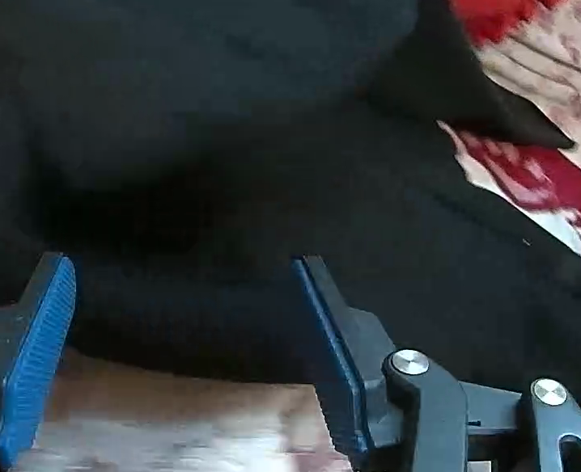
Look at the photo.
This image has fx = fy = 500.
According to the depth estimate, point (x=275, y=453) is 18.9 centimeters from the camera.
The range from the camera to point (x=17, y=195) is 14.2 centimeters.
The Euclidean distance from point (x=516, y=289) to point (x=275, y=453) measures 16.2 centimeters.
